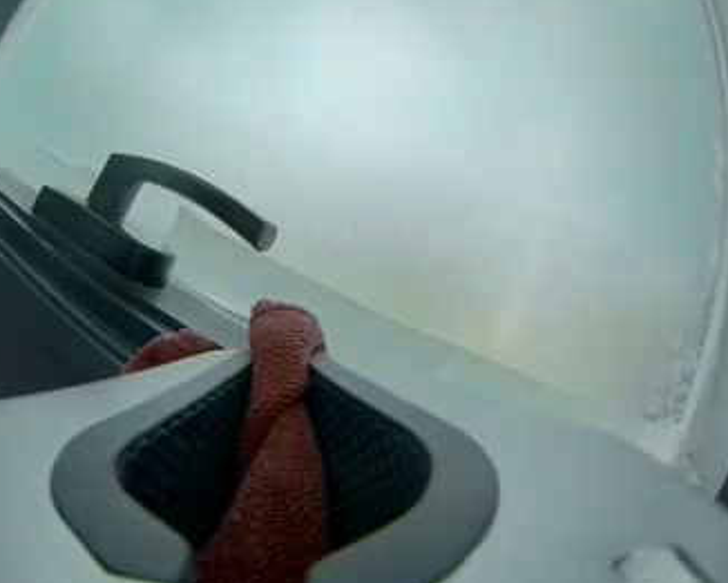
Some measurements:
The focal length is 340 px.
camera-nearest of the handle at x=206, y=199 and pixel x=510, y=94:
handle at x=206, y=199
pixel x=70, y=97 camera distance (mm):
191
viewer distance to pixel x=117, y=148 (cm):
19
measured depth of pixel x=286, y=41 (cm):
18
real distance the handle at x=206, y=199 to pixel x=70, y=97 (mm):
223
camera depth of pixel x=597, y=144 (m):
0.18
